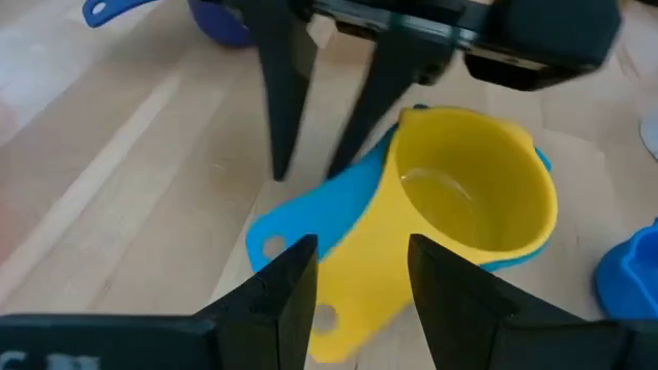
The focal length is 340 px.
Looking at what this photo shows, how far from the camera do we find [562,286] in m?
0.191

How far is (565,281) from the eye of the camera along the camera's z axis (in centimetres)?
19.3

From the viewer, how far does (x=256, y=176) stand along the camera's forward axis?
20.1 centimetres

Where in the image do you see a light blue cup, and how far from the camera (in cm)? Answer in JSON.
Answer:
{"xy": [319, 210], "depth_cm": 13.8}

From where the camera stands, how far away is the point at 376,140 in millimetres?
232

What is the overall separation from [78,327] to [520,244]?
166 mm

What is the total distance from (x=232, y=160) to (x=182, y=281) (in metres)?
0.076

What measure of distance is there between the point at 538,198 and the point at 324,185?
102 millimetres

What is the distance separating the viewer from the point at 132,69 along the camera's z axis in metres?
0.233

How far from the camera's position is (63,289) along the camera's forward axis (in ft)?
0.494

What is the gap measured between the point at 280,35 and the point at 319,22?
0.598 ft

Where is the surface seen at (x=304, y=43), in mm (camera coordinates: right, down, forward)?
(-11, -65, 154)

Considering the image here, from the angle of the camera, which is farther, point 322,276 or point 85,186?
point 85,186

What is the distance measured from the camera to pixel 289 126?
15.3 centimetres

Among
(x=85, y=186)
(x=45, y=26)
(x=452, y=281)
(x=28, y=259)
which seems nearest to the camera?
(x=452, y=281)

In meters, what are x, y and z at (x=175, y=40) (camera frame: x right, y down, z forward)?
(-0.118, -0.110, 0.257)

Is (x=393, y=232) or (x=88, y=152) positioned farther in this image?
(x=88, y=152)

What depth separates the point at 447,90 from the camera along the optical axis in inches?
10.79
